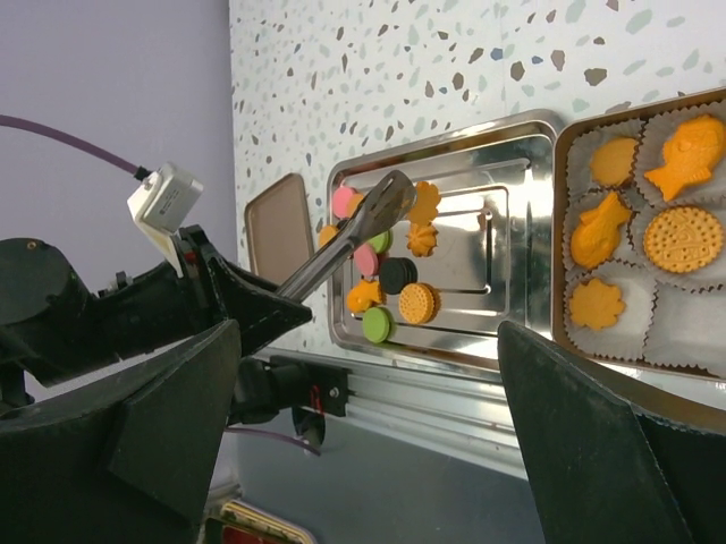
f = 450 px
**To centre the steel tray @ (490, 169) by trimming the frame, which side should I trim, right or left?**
Left.

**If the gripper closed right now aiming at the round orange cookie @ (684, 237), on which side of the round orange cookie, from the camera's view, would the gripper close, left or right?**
Left.

